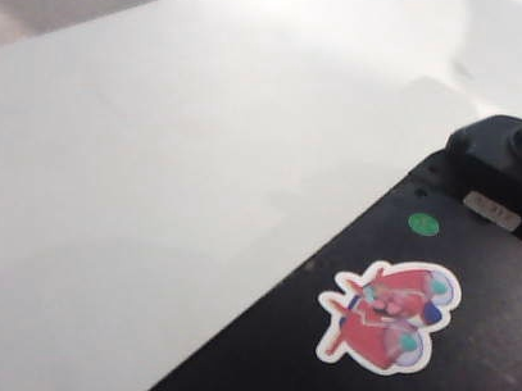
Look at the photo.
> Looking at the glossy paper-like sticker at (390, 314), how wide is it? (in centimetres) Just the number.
3.4
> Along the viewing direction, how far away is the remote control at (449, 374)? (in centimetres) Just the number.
15.2
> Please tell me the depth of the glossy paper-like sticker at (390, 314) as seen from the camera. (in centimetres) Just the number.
16.0
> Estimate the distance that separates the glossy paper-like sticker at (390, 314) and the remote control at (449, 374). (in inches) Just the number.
0.9
